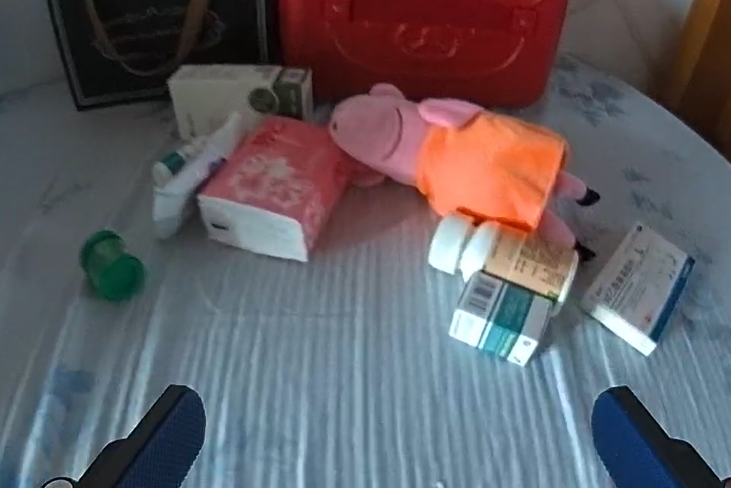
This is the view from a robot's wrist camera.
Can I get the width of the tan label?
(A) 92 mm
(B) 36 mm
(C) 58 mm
B
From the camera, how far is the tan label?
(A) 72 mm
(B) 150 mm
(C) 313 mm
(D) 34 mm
C
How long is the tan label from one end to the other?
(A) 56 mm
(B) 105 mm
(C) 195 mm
A
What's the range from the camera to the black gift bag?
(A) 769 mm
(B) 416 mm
B
